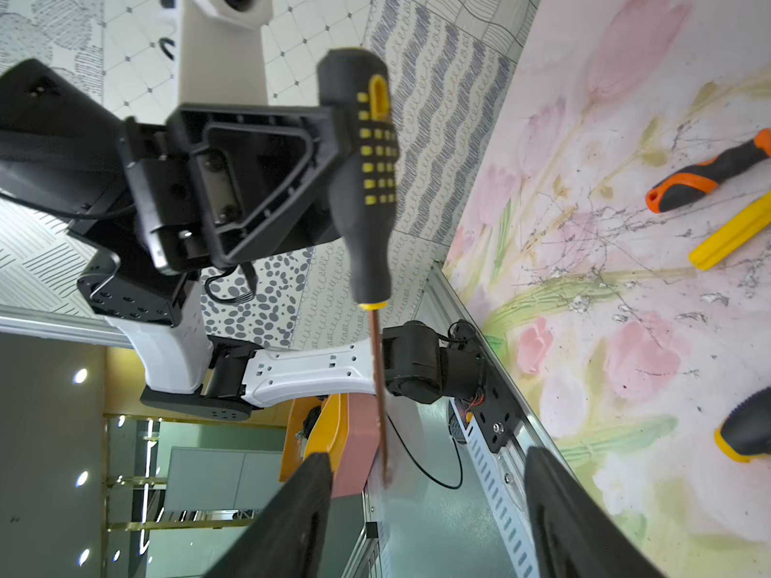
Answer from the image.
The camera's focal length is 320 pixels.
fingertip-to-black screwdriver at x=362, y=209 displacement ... 2.5 cm left, then 5.5 cm up, then 6.3 cm forward.
